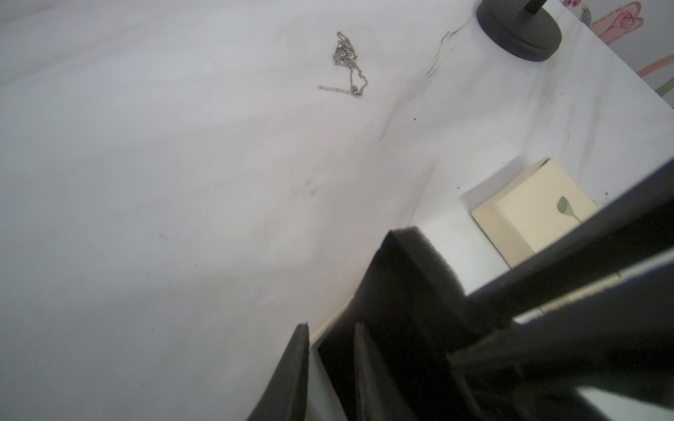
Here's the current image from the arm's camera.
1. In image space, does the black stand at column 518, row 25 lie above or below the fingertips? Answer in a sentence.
In the photo, the black stand at column 518, row 25 is above the fingertips.
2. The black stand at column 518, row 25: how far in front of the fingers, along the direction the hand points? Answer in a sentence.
The gripper's remaining advance to be level with the black stand at column 518, row 25 is 292 mm.
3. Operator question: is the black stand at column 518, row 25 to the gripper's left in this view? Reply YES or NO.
NO
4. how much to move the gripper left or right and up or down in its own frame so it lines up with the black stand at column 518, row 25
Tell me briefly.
Move the gripper 229 mm right and 142 mm up.
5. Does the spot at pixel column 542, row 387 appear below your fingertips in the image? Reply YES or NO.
YES.
